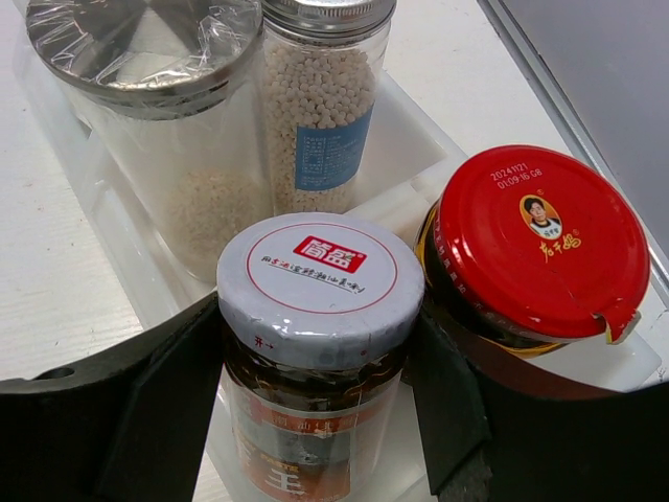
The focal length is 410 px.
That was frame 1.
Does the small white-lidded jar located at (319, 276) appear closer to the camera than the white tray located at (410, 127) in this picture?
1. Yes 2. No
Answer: 1
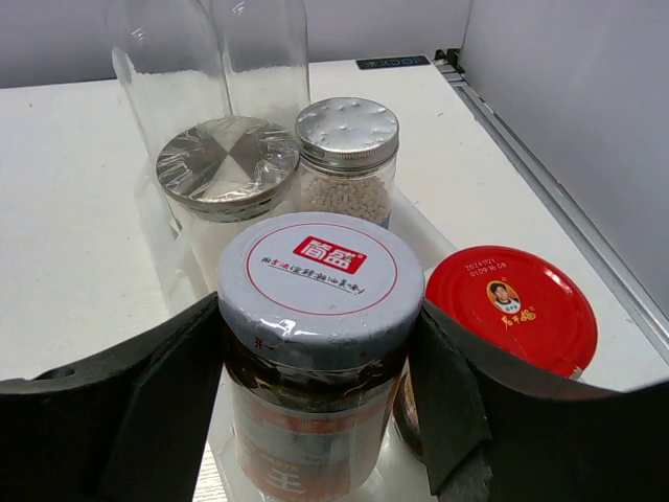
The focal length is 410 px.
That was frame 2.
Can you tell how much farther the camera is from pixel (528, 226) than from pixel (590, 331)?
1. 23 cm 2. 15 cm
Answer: 1
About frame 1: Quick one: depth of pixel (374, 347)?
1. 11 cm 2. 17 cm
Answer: 1
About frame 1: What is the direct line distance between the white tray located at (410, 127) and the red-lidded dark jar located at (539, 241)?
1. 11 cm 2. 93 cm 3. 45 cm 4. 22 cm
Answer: 4
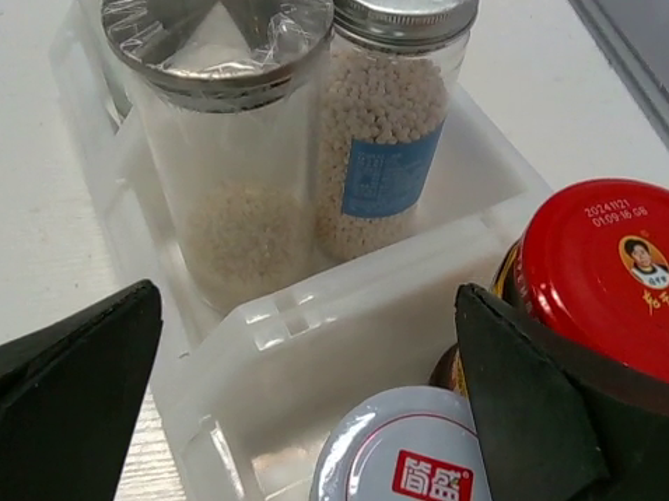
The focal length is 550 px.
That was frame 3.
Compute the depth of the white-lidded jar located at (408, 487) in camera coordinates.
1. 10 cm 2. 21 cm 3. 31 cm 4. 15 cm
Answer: 4
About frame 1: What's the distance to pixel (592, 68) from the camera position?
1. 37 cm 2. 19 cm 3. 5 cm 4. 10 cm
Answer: 1
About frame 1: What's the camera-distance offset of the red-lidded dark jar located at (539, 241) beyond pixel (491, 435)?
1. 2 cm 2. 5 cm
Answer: 2
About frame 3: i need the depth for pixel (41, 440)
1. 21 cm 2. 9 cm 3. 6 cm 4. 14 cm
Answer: 2
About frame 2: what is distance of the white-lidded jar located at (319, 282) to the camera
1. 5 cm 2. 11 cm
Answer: 2
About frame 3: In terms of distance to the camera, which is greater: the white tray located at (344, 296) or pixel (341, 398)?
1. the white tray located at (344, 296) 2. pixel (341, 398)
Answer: 2
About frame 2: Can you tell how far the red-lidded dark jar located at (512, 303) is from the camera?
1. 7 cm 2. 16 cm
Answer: 2
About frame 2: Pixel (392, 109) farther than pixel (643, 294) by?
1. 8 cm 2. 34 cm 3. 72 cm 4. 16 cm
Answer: 4
